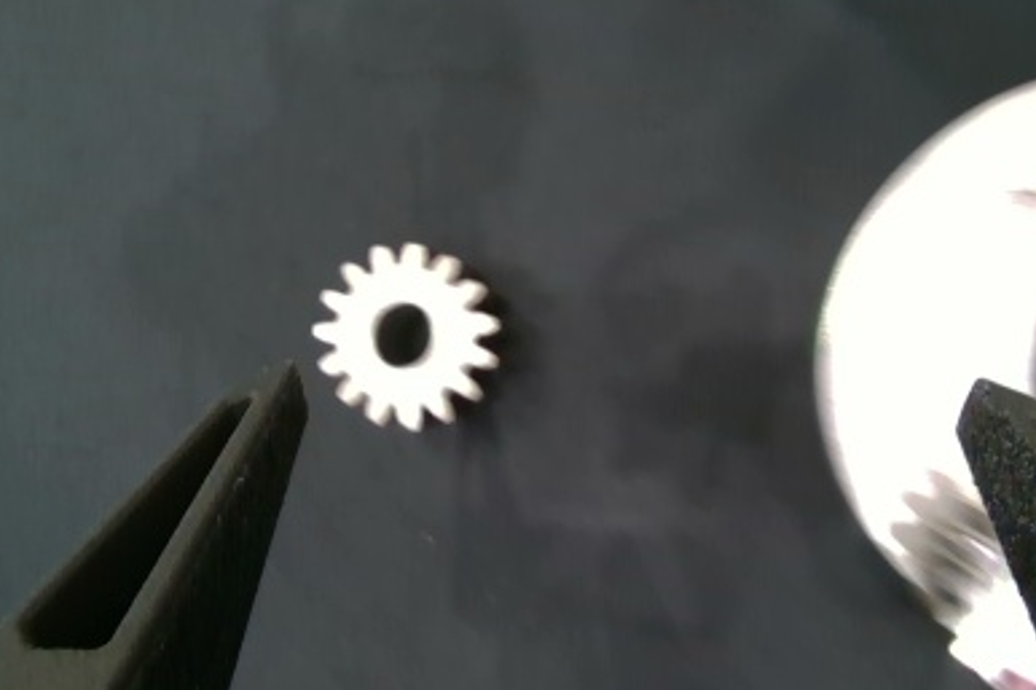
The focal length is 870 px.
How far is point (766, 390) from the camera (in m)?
0.210
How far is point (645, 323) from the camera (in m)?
0.213
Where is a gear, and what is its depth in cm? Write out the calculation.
Pixel: (409, 280)
Edge pixels: (363, 400), (458, 264)
Size in the image = √((458 - 363)² + (400 - 264)²) = 166 px
Actual size ≈ 3.8 cm
Distance from the camera = focal length × actual size / size in the image = 870 × 3.8 / 166 = 19.9 cm
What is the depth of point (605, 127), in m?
0.211
